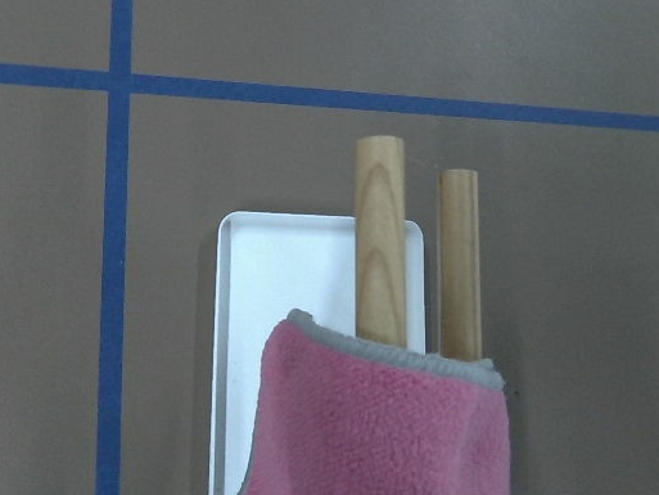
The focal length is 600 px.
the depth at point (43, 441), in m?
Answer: 0.263m
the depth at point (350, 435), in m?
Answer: 0.158m
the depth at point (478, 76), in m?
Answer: 0.347m
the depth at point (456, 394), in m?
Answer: 0.164m
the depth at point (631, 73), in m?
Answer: 0.377m
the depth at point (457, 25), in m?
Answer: 0.348m
